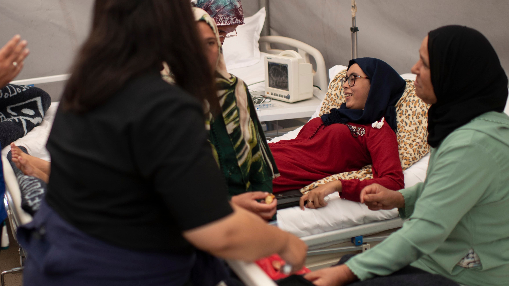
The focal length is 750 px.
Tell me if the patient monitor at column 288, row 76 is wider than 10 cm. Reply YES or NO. YES.
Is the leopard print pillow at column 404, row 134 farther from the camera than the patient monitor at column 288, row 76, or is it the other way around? The patient monitor.
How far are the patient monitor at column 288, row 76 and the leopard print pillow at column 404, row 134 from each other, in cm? 93.1 cm.
